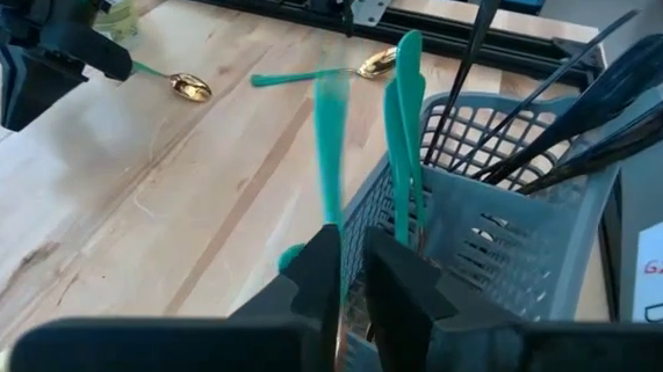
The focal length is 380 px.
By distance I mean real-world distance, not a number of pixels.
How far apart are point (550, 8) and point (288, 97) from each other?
255.9 cm

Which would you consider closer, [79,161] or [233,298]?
[233,298]

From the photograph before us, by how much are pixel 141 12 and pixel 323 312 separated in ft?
2.155

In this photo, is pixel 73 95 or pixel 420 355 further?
pixel 73 95

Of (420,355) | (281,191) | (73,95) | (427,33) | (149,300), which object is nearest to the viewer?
(420,355)

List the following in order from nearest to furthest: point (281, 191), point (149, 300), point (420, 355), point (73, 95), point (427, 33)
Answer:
1. point (420, 355)
2. point (149, 300)
3. point (281, 191)
4. point (73, 95)
5. point (427, 33)

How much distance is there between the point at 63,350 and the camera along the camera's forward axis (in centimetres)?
3.4

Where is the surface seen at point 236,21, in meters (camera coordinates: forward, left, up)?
(0.565, 0.146, 0.252)

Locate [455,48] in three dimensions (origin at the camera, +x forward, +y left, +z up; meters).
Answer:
(0.523, -0.171, 0.191)

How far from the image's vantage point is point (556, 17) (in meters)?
2.269

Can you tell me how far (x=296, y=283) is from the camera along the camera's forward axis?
0.070 meters

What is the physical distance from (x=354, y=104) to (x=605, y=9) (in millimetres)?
2734

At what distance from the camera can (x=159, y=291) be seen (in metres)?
0.290

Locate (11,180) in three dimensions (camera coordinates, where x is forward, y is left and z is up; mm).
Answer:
(347, 307, 5)

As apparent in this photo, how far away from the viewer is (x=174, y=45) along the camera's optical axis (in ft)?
1.682

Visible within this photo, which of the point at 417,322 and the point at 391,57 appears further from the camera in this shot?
the point at 391,57

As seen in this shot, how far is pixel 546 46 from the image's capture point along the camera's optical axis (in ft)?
1.739

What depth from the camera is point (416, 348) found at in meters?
0.067

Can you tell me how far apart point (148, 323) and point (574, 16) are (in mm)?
2891

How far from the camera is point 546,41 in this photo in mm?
541

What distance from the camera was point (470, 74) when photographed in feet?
1.665

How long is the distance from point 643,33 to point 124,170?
2.837m

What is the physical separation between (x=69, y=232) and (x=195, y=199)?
0.108m
